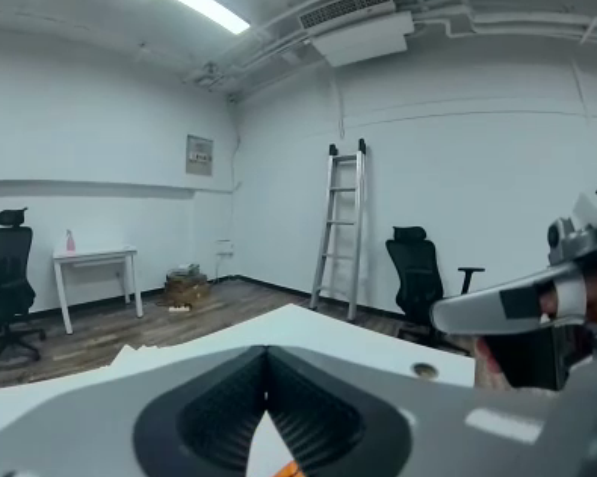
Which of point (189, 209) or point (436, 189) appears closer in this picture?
point (436, 189)

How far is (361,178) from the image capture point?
2.091m

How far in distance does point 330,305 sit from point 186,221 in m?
1.974

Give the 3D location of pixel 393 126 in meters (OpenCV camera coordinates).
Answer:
(0.930, -1.062, 2.029)

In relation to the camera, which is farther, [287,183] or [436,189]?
[287,183]

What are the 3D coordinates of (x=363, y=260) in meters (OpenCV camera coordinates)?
(0.650, 0.217, 2.277)

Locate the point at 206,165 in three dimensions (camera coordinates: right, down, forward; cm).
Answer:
(-117.0, -96.0, 271.3)

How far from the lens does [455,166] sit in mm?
1786

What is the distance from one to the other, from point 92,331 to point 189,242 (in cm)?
152.9

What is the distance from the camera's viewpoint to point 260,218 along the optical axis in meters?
2.909

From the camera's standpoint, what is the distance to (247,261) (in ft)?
10.140

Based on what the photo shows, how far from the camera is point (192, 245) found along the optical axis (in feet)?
8.843

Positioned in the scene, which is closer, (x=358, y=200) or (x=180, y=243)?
(x=358, y=200)

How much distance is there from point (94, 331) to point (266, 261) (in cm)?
204.8

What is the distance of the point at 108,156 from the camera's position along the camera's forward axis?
5.612 feet

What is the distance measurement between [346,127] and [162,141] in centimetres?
203.5

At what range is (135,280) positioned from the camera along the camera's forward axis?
69.42 inches

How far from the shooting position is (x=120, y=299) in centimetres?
198.8

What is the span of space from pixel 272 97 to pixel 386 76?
1.417 metres

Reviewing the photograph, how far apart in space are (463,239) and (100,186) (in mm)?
3389

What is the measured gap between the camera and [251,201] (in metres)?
2.967
